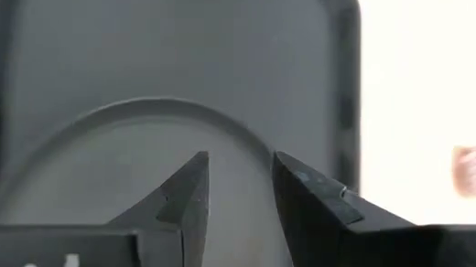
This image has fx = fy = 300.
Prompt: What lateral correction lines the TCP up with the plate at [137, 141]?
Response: left 3.0 in

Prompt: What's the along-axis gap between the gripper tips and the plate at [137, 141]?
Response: 4.8 in

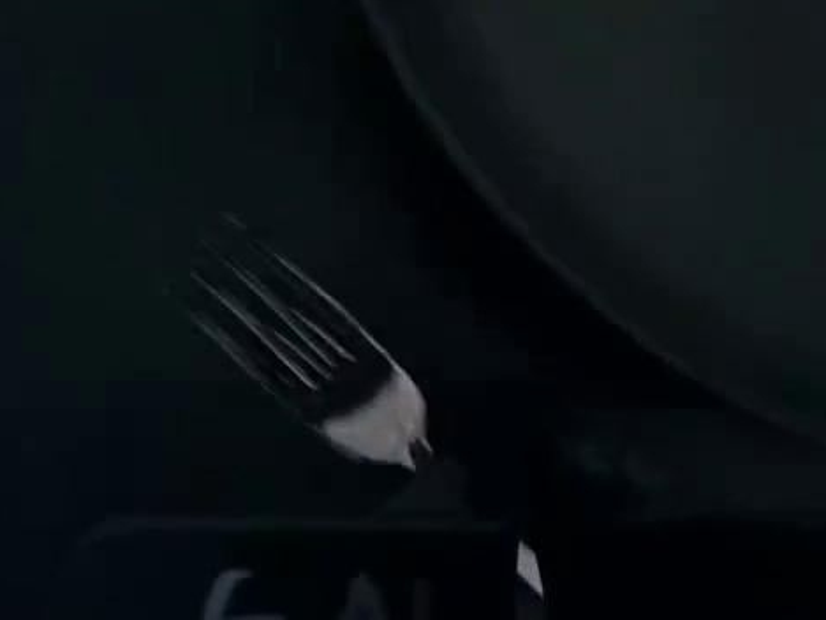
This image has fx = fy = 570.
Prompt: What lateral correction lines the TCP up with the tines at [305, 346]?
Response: left 1.8 in

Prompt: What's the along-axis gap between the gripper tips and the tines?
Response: 0.6 in

